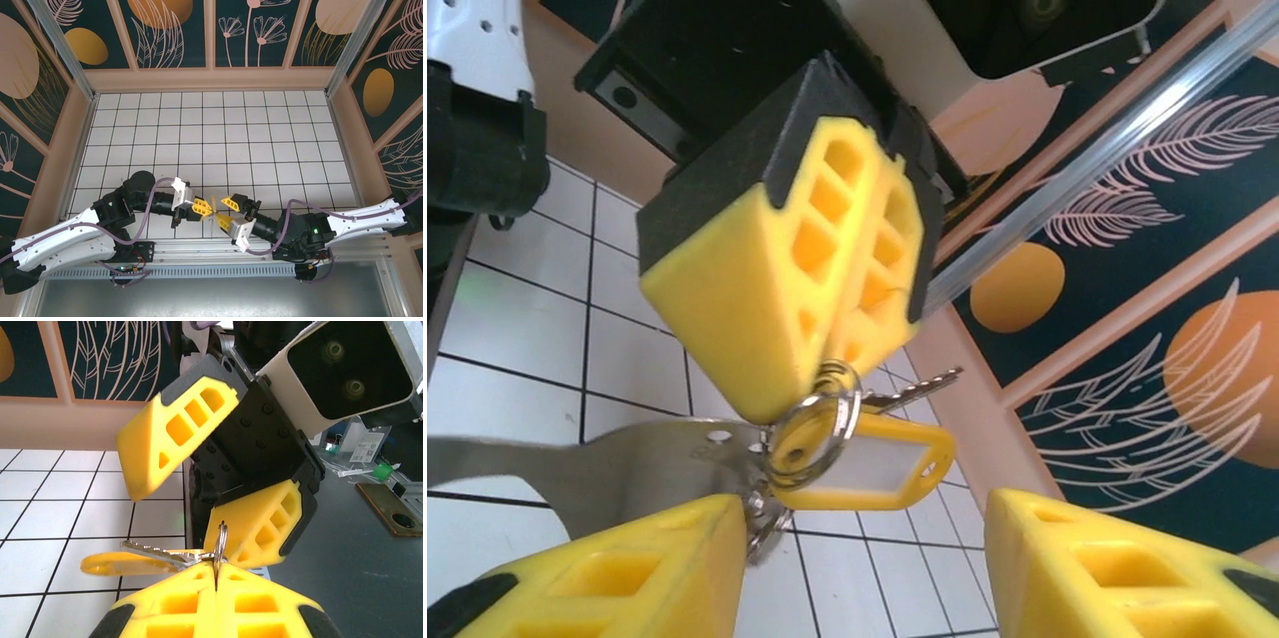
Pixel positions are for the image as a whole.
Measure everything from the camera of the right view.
- In the approach direction, what's the distance between the fingertips and the yellow tag seen at (873, 465)?
- 0.015m
- How far apart sideways are the gripper tips and the yellow tag seen at (873, 465), and in what direction?
- Right: 0.002m
